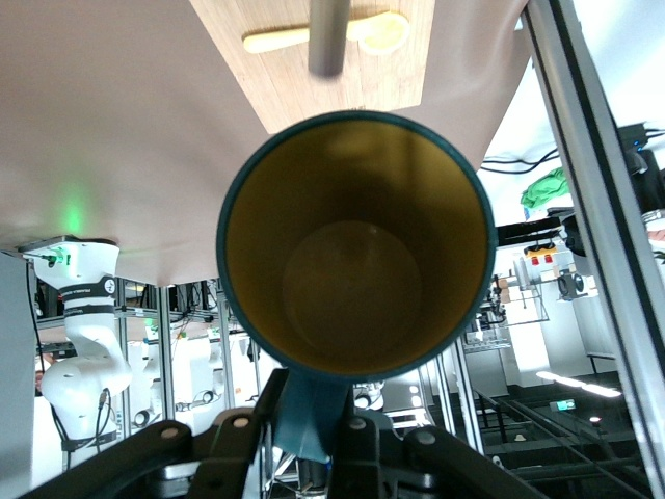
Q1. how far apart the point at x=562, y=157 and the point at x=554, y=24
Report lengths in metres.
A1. about 0.143 m

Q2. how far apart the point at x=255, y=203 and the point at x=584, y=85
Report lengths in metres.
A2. about 0.421 m

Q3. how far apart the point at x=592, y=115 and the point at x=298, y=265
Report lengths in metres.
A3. about 0.377 m

